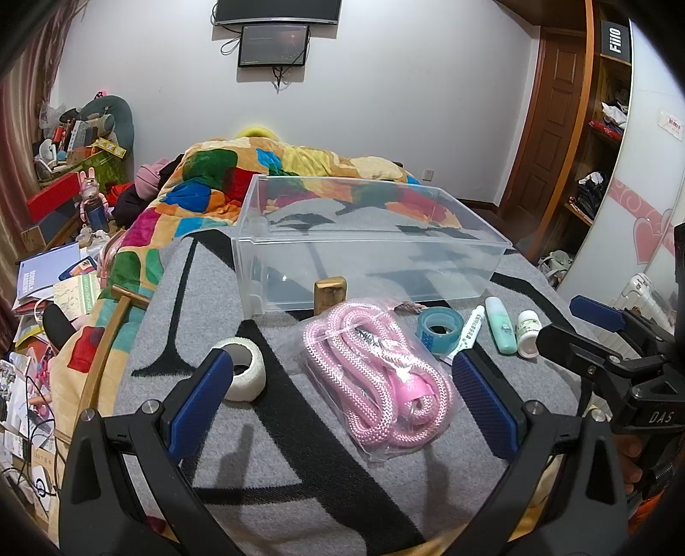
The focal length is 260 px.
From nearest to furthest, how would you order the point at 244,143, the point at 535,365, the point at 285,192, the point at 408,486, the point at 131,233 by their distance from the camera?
the point at 408,486
the point at 535,365
the point at 285,192
the point at 131,233
the point at 244,143

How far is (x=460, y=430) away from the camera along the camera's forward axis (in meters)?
0.142

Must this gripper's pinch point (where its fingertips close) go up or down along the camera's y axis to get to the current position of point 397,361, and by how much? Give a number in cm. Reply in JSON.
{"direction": "down", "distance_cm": 2.0}

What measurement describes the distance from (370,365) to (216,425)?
0.350 ft

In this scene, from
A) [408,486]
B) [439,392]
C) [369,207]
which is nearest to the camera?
[408,486]

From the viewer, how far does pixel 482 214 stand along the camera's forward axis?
217.8 centimetres

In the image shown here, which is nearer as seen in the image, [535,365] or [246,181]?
[535,365]

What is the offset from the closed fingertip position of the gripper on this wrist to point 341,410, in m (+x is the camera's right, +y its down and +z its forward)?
(0.000, 0.049, 0.019)

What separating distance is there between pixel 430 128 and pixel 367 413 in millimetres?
2044

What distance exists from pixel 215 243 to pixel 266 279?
144mm

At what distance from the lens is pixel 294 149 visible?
32.37 inches

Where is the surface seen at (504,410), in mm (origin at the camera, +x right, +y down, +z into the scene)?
(51, 42, 63)

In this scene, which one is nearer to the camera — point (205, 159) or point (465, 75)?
point (205, 159)

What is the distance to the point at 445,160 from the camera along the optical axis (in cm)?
187.9

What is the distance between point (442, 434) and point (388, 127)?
1.886 meters

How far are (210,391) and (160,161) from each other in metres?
1.089

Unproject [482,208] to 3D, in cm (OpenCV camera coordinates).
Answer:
(137.7, -67.2, 227.5)

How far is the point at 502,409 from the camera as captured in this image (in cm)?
6.4

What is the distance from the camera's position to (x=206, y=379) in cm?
8.1

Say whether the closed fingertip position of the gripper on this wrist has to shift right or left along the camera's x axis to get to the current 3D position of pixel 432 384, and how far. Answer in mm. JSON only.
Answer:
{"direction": "right", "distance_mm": 56}

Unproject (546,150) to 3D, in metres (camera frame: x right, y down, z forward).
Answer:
(1.673, -1.032, 1.478)

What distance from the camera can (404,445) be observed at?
127 mm

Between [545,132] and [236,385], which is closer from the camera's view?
[236,385]

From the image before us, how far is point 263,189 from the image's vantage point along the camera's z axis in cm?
29.3

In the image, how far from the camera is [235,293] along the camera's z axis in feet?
0.749

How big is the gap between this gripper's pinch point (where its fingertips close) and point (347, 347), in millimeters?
41

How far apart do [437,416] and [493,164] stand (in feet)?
8.357
